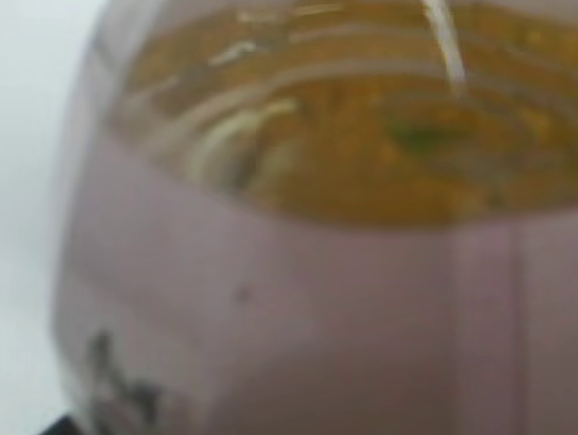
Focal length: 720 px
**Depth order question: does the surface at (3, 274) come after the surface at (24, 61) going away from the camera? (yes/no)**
no

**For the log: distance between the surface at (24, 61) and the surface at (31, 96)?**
3.8 cm

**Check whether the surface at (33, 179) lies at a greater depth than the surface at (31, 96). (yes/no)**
no

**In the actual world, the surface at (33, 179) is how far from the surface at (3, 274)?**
5.4 cm

